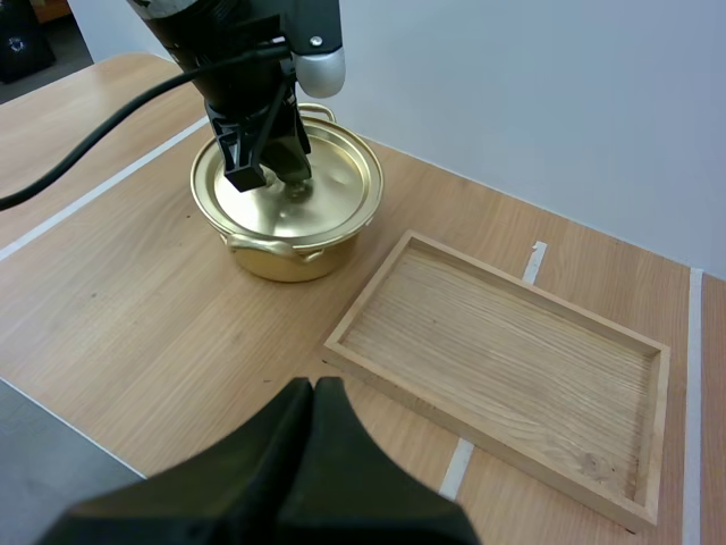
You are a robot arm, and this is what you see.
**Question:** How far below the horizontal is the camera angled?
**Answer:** 50 deg.

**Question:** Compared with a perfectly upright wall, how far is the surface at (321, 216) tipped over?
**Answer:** 86 deg.

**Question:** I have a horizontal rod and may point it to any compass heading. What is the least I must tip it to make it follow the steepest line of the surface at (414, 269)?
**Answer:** 0 deg.

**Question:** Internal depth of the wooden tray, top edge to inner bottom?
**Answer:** 0.016 m.

